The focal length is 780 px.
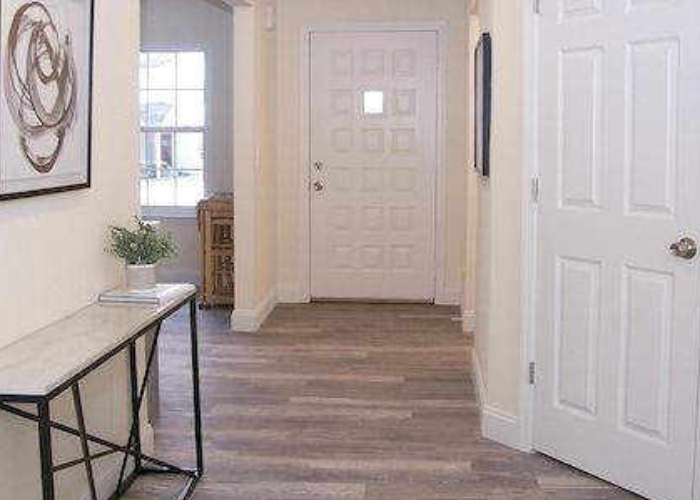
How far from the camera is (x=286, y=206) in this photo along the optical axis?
611cm

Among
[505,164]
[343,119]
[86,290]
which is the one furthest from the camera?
[343,119]

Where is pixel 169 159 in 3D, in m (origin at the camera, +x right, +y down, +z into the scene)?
(-1.55, -0.78, 6.75)

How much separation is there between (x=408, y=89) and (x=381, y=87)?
0.21 metres

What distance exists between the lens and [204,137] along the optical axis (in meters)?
6.67

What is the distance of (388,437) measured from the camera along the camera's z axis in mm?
3458

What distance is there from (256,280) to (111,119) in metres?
2.73

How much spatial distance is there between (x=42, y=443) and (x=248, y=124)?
3.63 meters

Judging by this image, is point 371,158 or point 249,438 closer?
point 249,438

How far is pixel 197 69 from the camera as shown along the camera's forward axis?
6.62 meters

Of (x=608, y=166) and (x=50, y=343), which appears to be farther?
(x=608, y=166)

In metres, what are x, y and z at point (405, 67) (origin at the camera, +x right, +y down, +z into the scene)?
(0.42, -1.40, 5.93)

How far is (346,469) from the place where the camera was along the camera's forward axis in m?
3.13

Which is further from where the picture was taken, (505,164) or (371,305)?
(371,305)

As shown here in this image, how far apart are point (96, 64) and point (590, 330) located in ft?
6.66

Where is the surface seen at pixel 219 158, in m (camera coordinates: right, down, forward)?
(-1.10, -0.78, 6.63)

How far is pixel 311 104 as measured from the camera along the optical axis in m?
6.03

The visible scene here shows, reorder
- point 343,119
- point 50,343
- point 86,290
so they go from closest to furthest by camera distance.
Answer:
point 50,343
point 86,290
point 343,119

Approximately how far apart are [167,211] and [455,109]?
2620 millimetres

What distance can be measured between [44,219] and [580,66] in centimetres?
194

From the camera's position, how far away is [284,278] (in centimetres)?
622

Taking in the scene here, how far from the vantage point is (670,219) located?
2.60 meters

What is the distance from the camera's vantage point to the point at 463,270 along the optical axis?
583 centimetres
